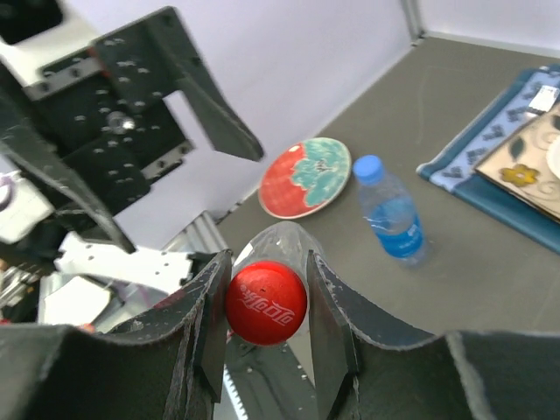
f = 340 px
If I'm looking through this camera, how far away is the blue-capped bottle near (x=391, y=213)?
It's 43.5 centimeters away.
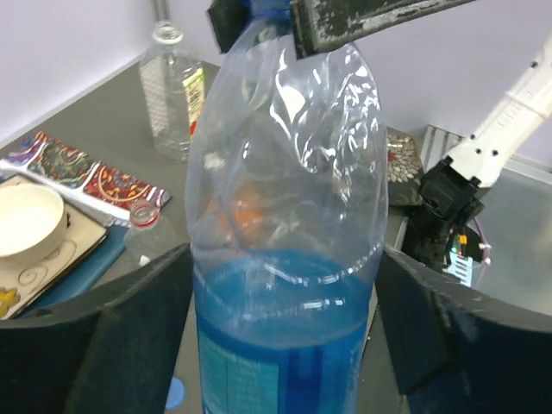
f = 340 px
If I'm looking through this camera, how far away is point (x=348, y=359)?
It's 10.8 centimeters away.
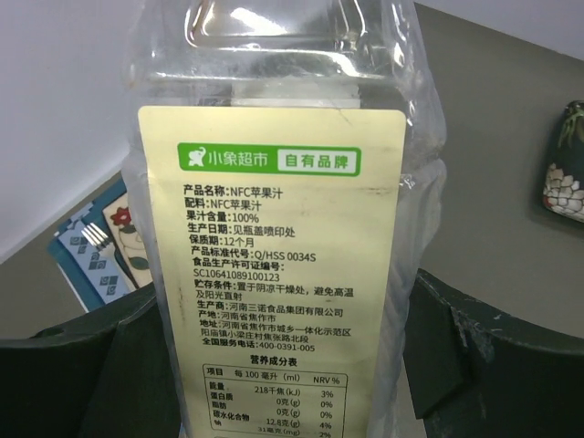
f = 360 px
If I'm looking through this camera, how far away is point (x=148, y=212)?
It's 7.3 centimeters away.
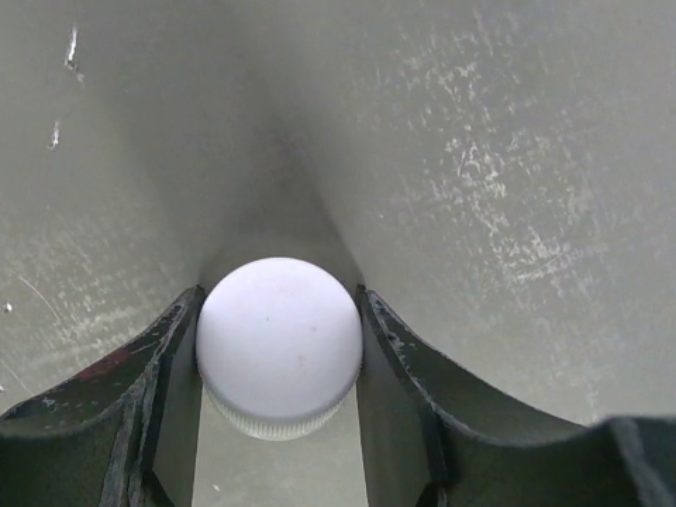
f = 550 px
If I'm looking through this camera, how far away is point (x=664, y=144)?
It's 14.4 centimeters away.
